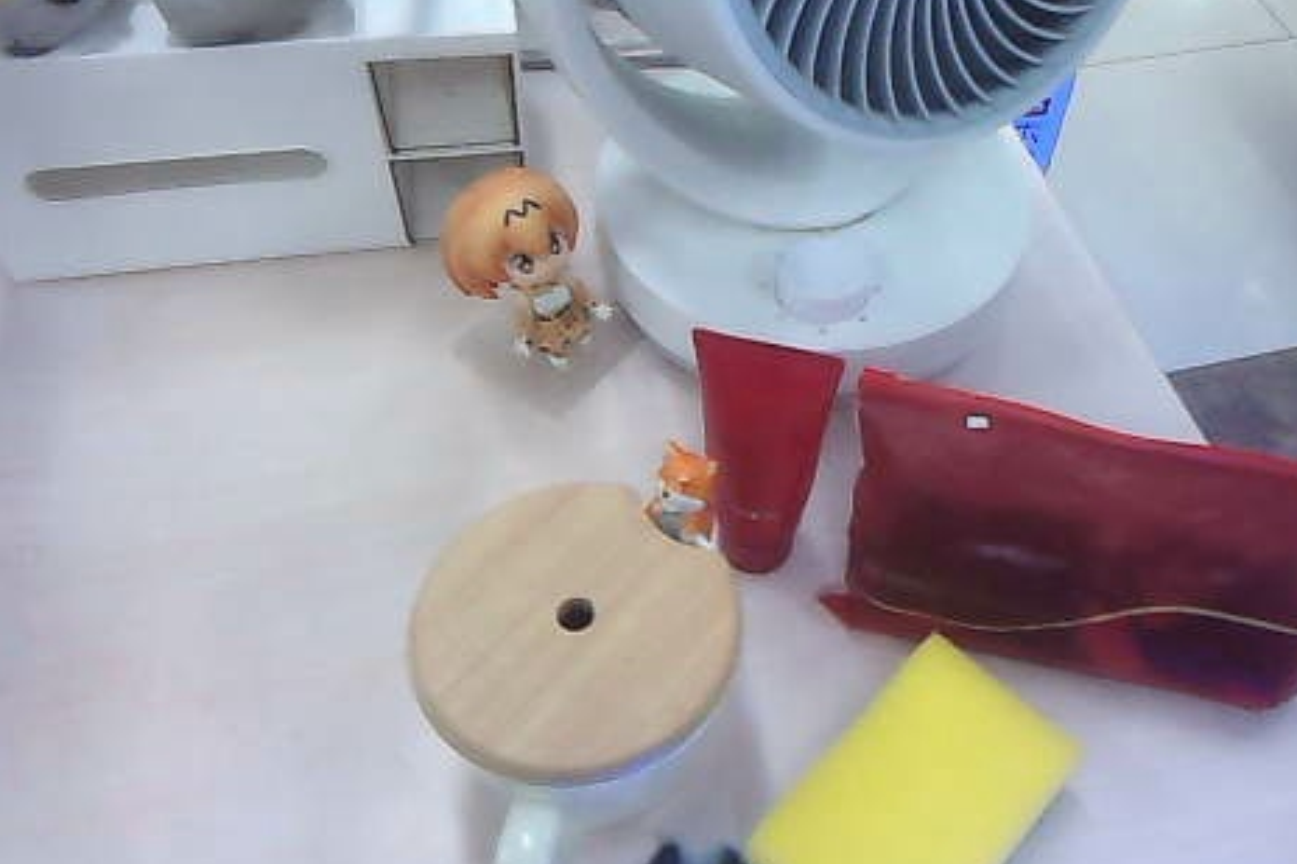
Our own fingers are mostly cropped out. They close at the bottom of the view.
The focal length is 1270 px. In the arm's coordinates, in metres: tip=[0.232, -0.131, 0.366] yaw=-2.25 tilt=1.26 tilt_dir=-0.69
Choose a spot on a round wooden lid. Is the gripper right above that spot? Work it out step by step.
Round wooden lid: at (574, 633)
Going straight down, the gripper lands: below the image
Gap right in the image ≈ -0.063 m
Gap up in the image ≈ 0.172 m
Image right, in the arm's axes = (cos(yaw), sin(yaw)) = (cos(-2.25), sin(-2.25)) = (-0.628, -0.778)
Image up, in the arm's axes = (-sin(yaw), cos(yaw)) = (0.778, -0.628)
Move = gap right * image right + gap up * image up = -0.063 * (-0.628, -0.778) + 0.172 * (0.778, -0.628) = (0.173, -0.059) m
Target = tip + move = (0.232, -0.131) + (0.173, -0.059) = (0.405, -0.190) m
Distance to move = sqrt(0.173^2 + (-0.059)^2) = 0.183 m
Lined up (within 0.02 m)? 0.183 >= 0.02, so no
